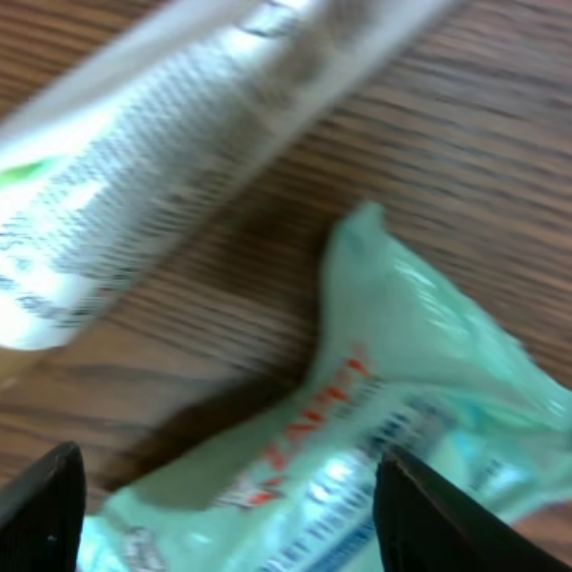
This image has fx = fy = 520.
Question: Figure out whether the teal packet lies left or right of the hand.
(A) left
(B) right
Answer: B

